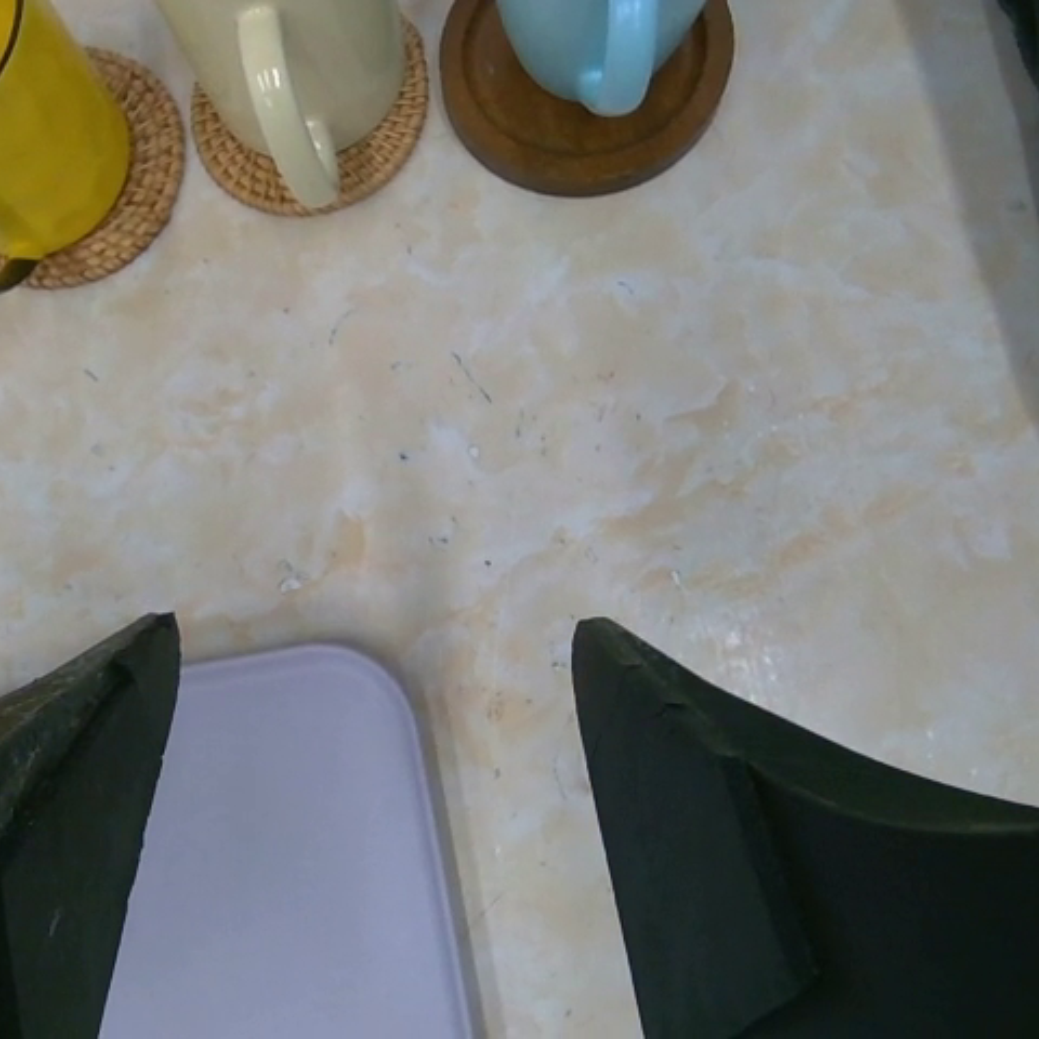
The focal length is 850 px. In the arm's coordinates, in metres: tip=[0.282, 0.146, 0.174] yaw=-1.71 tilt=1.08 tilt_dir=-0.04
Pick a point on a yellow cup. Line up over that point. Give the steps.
Yellow cup: pixel (16, 152)
Going straight down, the gripper lands at: (460, 672)
Gap right in the picture ≈ -0.139 m
Gap up in the picture ≈ 0.166 m
Picture right, in the arm's axes = (cos(yaw), sin(yaw)) = (cos(-1.71), sin(-1.71)) = (-0.139, -0.990)
Picture up, in the arm's axes = (-sin(yaw), cos(yaw)) = (0.990, -0.139)
Move = gap right × picture right + gap up × picture up = -0.139 × (-0.139, -0.990) + 0.166 × (0.990, -0.139) = (0.184, 0.115) m
Goal = tip + move = (0.282, 0.146) + (0.184, 0.115) = (0.466, 0.261) m
Length of the move = √(0.184² + 0.115²) = 0.217 m
Lined up to begin with (within 0.02 m)? 0.217 ≥ 0.02, so no
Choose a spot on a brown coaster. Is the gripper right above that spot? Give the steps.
Brown coaster: pixel (535, 139)
Going straight down, the gripper lands at: (460, 672)
Gap right in the picture ≈ 0.031 m
Gap up in the picture ≈ 0.195 m
Picture right, in the arm's axes = (cos(yaw), sin(yaw)) = (cos(-1.71), sin(-1.71)) = (-0.139, -0.990)
Picture up, in the arm's axes = (-sin(yaw), cos(yaw)) = (0.990, -0.139)
Move = gap right × picture right + gap up × picture up = 0.031 × (-0.139, -0.990) + 0.195 × (0.990, -0.139) = (0.189, -0.058) m
Goal = tip + move = (0.282, 0.146) + (0.189, -0.058) = (0.471, 0.088) m
Length of the move = √(0.189² + (-0.058)²) = 0.198 m
Lined up (within 0.02 m)? 0.198 ≥ 0.02, so no
